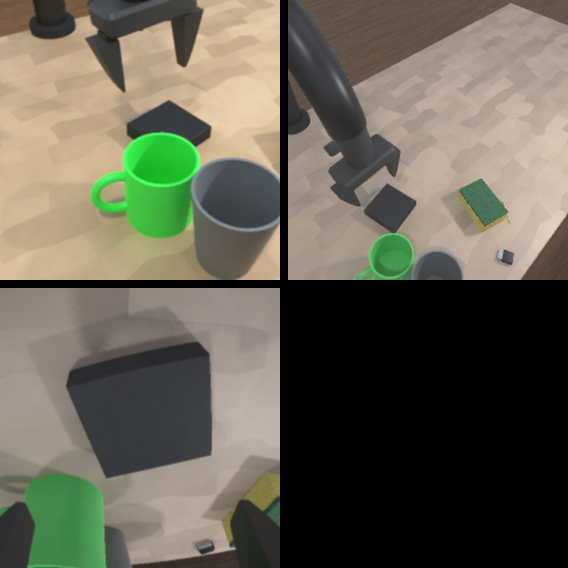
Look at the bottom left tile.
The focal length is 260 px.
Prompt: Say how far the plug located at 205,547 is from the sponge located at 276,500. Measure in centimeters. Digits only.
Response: 15.0

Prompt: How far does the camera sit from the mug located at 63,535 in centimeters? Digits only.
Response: 16.5

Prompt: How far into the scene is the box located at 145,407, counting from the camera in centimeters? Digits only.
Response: 15.1

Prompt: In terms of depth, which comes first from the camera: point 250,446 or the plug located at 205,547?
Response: point 250,446

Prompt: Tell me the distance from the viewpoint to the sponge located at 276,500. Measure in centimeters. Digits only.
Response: 21.7

